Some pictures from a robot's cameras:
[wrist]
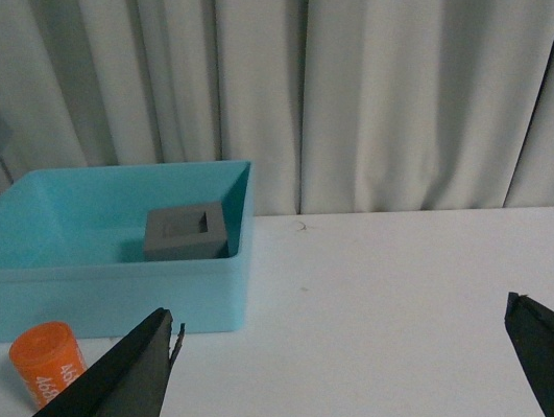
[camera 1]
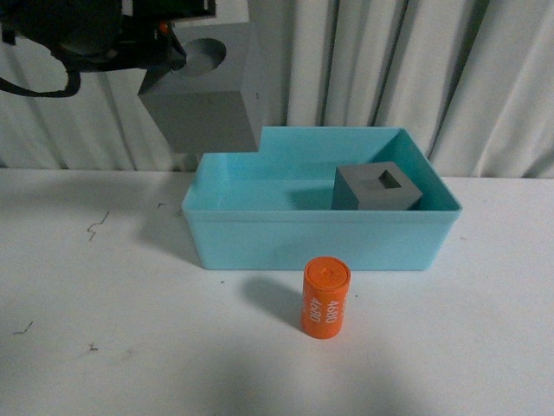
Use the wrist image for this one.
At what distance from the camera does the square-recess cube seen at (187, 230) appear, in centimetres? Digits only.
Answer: 49.8
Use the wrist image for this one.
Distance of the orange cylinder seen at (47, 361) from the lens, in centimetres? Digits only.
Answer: 32.5
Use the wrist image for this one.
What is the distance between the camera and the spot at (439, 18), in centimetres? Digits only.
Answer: 50.4
